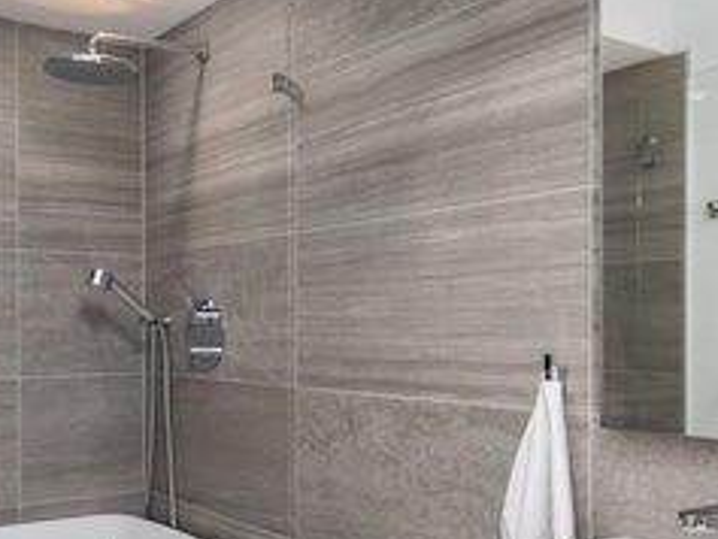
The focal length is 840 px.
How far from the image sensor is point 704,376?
162 cm

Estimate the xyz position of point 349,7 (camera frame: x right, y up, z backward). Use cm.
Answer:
(-5, 68, -231)

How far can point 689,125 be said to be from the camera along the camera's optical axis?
66.1 inches

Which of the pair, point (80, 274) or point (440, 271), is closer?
point (440, 271)

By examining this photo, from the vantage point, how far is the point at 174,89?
115 inches

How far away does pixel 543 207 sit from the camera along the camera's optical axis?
1845 mm

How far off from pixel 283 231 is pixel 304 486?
0.73 m

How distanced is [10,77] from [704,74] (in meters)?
2.07

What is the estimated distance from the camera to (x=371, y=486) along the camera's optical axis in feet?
7.07

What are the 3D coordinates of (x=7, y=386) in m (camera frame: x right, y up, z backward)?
(-1.18, -0.39, -2.62)

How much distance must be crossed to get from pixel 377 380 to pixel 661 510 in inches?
28.2

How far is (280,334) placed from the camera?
8.04ft

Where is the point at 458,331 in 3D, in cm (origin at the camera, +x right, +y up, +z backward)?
(20, -15, -198)

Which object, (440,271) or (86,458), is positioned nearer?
(440,271)

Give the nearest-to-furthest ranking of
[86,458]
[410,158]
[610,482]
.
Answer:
[610,482], [410,158], [86,458]

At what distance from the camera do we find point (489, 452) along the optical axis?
191 centimetres

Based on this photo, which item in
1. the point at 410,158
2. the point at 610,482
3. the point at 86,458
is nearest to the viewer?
the point at 610,482

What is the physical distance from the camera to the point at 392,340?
6.97 ft

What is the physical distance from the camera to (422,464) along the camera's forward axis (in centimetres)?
204

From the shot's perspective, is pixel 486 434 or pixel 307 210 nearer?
pixel 486 434

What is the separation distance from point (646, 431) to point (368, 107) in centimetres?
104

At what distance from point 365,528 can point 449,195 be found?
857mm

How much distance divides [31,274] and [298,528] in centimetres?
124
